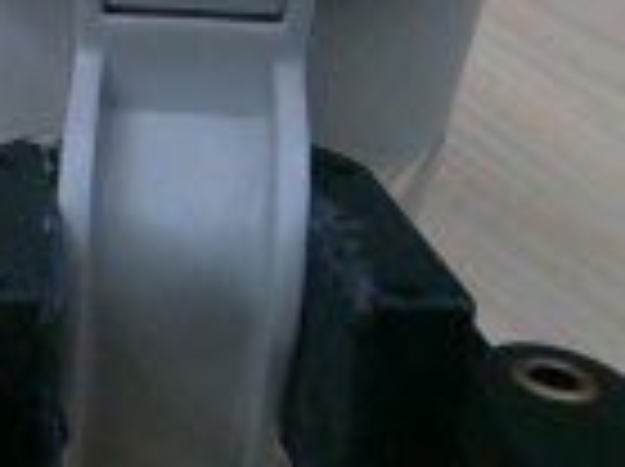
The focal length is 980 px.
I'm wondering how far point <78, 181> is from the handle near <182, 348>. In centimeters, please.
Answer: 1.9 centimetres.
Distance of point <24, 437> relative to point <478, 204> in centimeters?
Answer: 16.3 centimetres.
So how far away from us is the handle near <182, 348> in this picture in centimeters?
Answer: 9.2 centimetres.
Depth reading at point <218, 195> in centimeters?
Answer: 9.0 centimetres.
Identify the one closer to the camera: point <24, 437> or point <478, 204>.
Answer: Point <24, 437>.
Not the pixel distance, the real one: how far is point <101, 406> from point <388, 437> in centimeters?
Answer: 2.9 centimetres.
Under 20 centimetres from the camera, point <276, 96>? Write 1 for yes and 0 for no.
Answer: 1
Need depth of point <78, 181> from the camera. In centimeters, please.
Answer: 8.4 centimetres.
